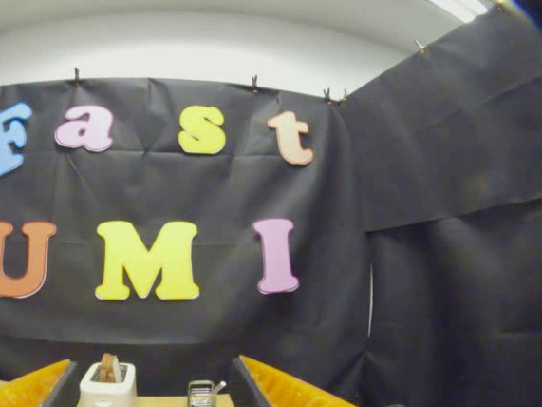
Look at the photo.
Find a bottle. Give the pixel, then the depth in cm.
No bottle in view, so I can't say.

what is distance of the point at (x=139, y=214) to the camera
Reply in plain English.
The depth of the point at (x=139, y=214) is 97.3cm.

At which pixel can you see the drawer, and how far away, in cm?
I don't see the drawer anywhere in the frame.

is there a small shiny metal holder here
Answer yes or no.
yes

